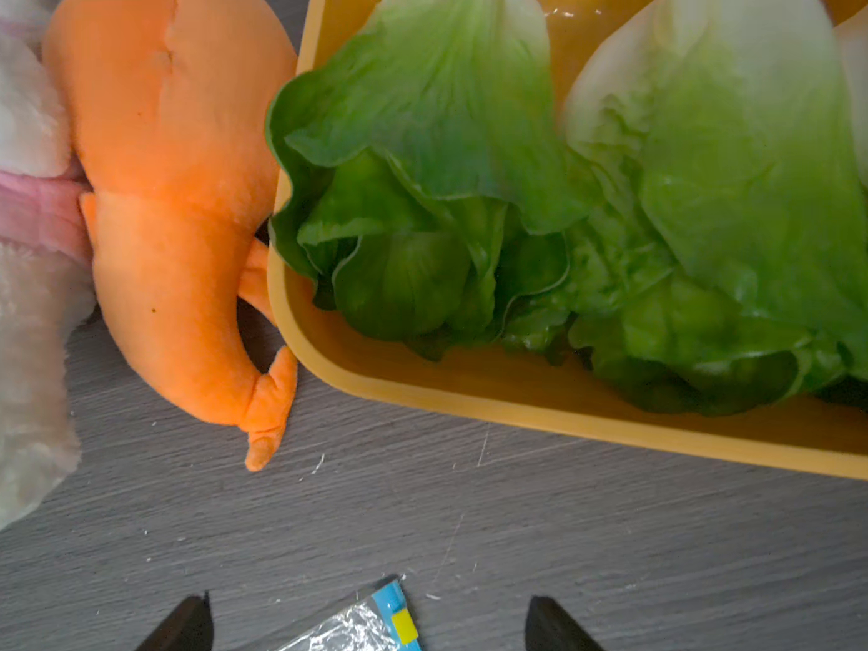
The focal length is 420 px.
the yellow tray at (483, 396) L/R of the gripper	right
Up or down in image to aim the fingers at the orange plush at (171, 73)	up
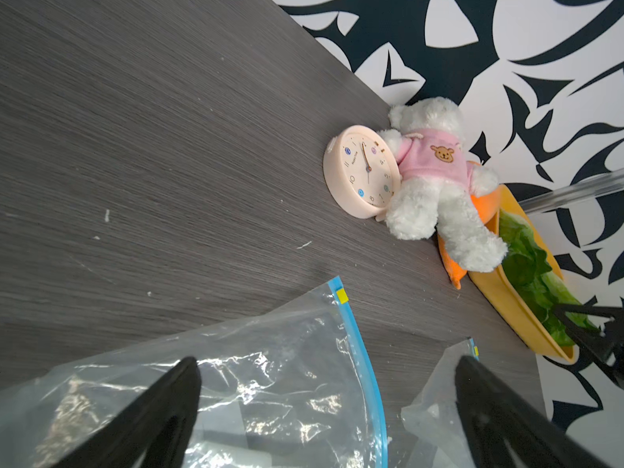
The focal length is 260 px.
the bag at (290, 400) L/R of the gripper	left
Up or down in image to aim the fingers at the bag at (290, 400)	down
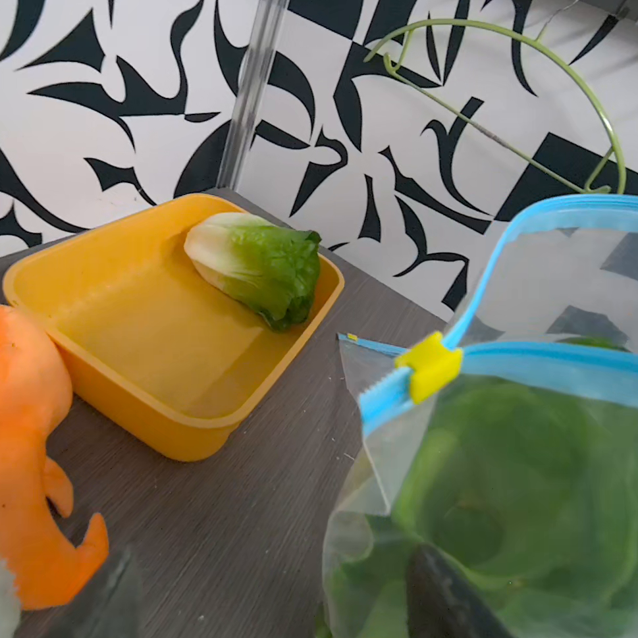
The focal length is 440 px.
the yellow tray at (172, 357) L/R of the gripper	left
